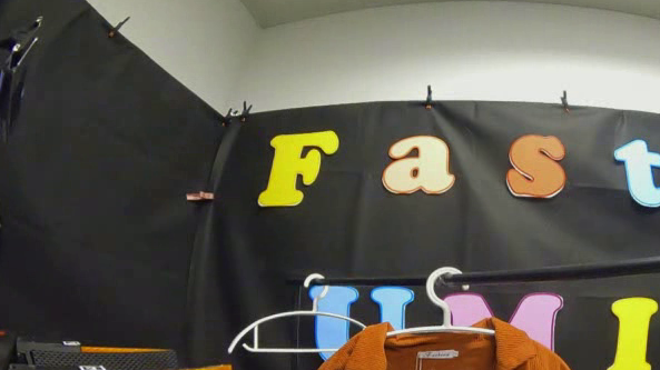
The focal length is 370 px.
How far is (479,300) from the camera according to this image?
2.860 ft

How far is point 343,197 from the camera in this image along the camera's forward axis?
1.18 m

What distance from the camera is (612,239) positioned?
81.4 cm

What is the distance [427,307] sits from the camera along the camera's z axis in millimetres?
930

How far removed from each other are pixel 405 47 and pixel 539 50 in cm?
75.8

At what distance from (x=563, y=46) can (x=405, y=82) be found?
964 mm

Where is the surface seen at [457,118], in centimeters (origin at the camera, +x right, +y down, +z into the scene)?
(43.9, -28.0, 120.1)

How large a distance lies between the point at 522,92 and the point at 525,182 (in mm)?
484

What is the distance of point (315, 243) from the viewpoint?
113.7 centimetres

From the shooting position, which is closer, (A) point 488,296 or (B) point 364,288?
(A) point 488,296

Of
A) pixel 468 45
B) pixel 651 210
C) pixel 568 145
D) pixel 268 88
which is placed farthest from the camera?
pixel 268 88

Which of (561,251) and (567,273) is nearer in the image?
(567,273)

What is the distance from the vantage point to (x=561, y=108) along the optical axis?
1.10 meters

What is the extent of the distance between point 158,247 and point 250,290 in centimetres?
36.7

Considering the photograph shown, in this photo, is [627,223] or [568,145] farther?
[568,145]

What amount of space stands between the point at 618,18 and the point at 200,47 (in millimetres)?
2667

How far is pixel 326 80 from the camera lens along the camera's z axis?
194.4 centimetres

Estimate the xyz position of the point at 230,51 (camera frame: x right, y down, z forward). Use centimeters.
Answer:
(-72.1, -98.3, 215.9)

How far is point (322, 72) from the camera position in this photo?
1993 mm

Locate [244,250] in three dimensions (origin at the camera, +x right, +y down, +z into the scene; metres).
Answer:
(-0.309, 0.242, 1.212)

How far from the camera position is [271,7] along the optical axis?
2.31 metres

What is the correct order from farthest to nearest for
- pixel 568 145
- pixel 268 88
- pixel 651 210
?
pixel 268 88 > pixel 568 145 > pixel 651 210

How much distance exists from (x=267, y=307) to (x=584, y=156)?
3.965 ft
